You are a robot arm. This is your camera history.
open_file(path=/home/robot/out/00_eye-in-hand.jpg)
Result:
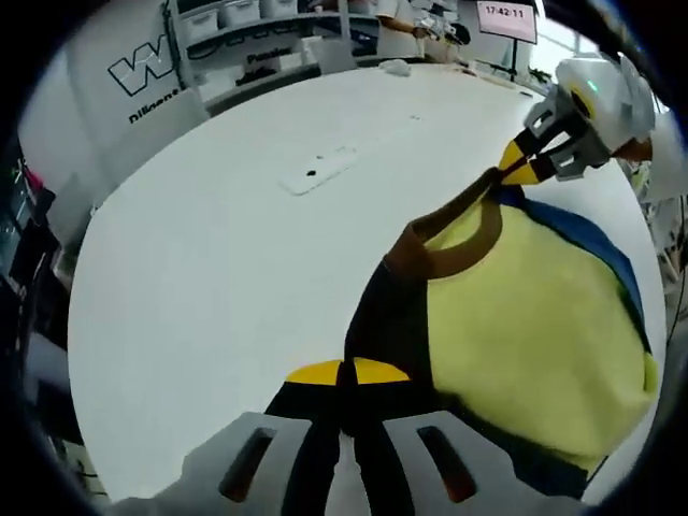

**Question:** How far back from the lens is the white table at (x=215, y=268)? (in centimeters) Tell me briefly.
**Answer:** Roughly 17.1 cm.

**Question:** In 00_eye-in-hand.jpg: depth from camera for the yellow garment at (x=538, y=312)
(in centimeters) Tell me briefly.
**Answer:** It's roughly 10.6 cm from the lens.

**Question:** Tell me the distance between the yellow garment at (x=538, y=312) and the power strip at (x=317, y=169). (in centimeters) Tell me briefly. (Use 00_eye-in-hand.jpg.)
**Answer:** Estimated: 24.5 cm.

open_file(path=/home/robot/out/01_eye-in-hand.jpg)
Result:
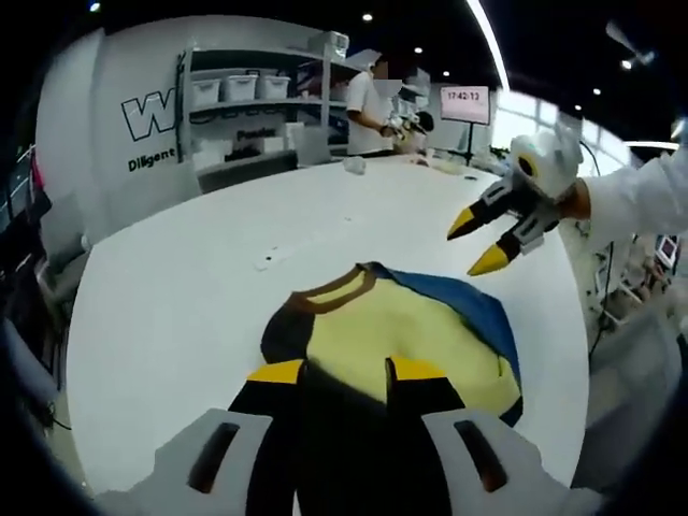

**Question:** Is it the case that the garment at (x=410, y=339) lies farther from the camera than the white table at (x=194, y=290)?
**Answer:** nope

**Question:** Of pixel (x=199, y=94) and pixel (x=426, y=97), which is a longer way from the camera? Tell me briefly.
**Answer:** Pixel (x=426, y=97), by depth.

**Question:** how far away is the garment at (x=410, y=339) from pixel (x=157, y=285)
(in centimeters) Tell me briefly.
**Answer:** Just about 43.0 cm.

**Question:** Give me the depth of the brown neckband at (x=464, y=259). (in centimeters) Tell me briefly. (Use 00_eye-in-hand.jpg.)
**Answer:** I'd estimate 14.5 cm.

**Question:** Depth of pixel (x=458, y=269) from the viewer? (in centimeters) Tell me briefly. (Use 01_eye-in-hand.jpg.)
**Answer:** I'd estimate 38.8 cm.

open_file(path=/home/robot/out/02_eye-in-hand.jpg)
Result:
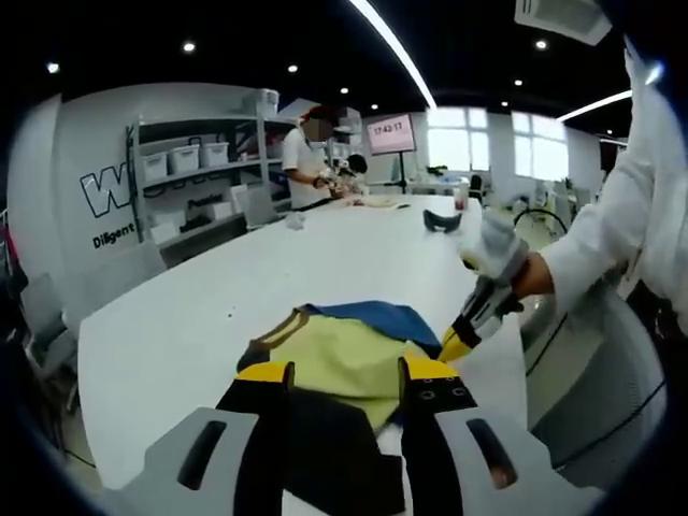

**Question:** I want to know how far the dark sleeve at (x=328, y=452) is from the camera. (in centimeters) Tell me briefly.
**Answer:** The camera is 18.1 cm from the dark sleeve at (x=328, y=452).

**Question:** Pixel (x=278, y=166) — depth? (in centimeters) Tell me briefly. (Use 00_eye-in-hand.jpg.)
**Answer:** Pixel (x=278, y=166) sits about 25.4 cm away.

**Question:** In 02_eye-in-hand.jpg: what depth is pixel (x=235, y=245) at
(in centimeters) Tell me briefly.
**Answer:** About 98.1 cm.

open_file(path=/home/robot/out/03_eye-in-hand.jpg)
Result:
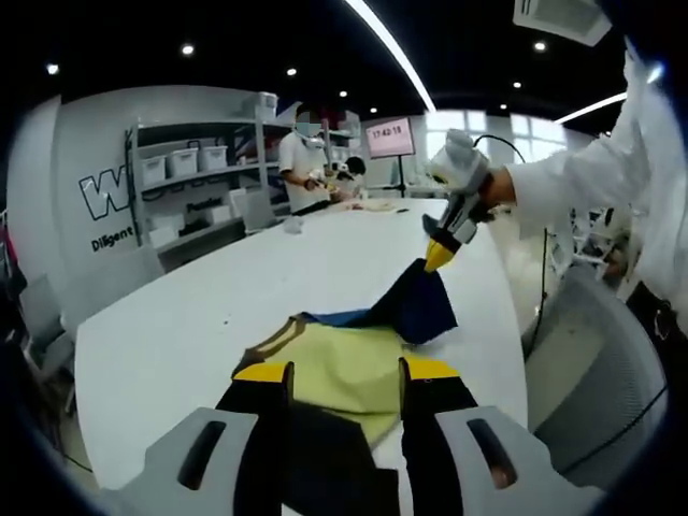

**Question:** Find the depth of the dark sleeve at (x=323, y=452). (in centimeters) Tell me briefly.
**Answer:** It's 18.1 cm away.

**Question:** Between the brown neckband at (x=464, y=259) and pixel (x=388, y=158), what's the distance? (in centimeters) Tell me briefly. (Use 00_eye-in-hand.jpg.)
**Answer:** Approximately 15.4 cm.

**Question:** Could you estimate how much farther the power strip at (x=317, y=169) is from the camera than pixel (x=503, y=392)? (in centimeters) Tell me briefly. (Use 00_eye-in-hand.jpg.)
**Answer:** Just about 15.2 cm.

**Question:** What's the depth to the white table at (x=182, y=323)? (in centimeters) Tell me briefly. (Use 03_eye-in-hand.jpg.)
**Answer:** Around 44.2 cm.

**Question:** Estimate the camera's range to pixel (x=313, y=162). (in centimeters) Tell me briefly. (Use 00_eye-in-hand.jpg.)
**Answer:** About 24.8 cm.

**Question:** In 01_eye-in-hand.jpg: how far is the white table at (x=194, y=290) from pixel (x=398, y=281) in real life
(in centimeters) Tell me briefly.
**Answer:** About 33.3 cm, straight-line.

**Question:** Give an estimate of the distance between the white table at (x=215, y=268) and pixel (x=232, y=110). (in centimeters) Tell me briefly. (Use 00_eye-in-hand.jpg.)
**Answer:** roughly 63.3 cm

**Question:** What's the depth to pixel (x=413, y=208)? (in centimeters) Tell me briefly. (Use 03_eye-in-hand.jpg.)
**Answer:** It's roughly 153.7 cm from the lens.

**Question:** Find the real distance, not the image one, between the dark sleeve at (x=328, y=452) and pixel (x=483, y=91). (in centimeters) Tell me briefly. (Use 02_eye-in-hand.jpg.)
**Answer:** approx 555.8 cm

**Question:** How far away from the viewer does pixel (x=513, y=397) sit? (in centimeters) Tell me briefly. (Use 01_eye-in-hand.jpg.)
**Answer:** About 14.4 cm from the camera.

